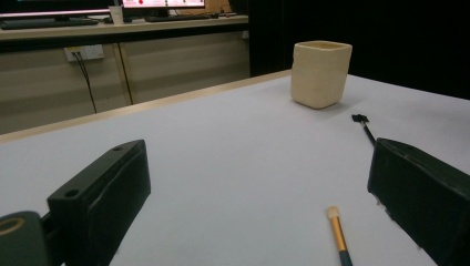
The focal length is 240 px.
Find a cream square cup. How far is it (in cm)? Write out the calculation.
Position in the image: (320, 72)
Edge pixels: (292, 71), (346, 77)
Span in the image = sqrt((346 - 292)^2 + (77 - 71)^2) = 54 px
Actual span ≈ 9.8 cm
Distance from the camera = focal length * actual span / span in the image = 240 * 9.8 / 54 = 43.6 cm
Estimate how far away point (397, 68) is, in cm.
83.7
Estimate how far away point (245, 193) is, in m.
0.258
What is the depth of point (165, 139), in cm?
36.1
